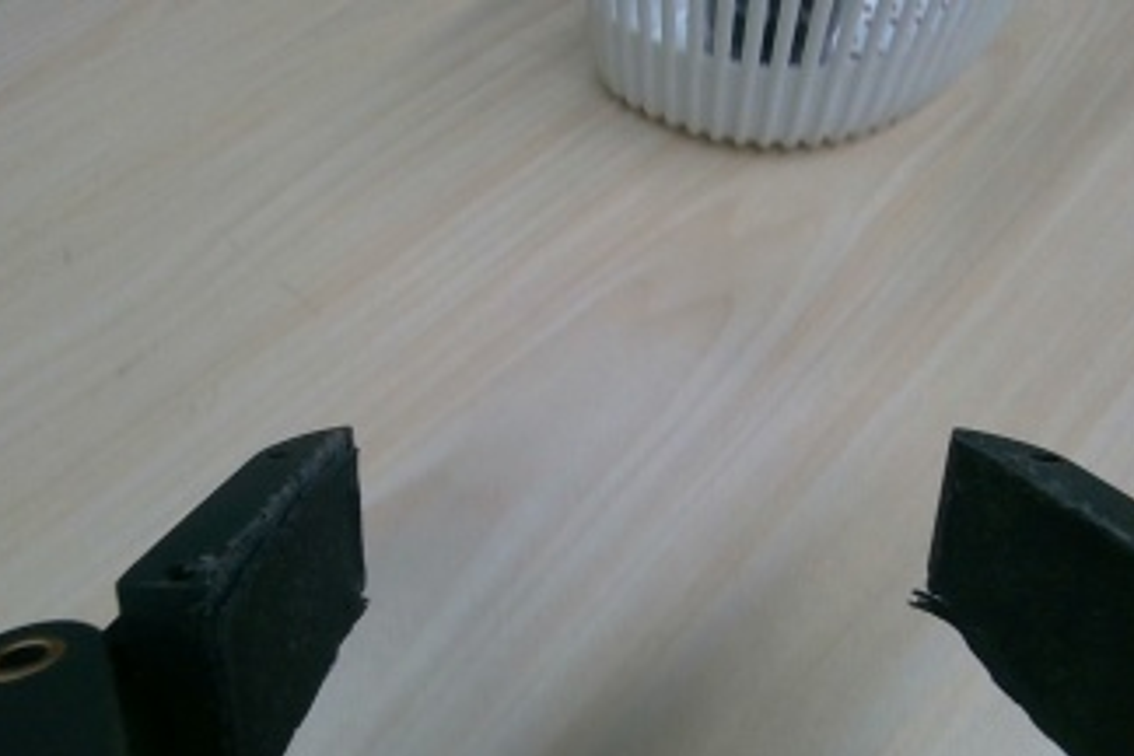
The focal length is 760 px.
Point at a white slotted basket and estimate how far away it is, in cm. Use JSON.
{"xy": [698, 64], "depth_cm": 20.9}
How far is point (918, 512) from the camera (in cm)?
17.2
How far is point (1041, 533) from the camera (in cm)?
8.0
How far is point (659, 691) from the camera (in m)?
0.156
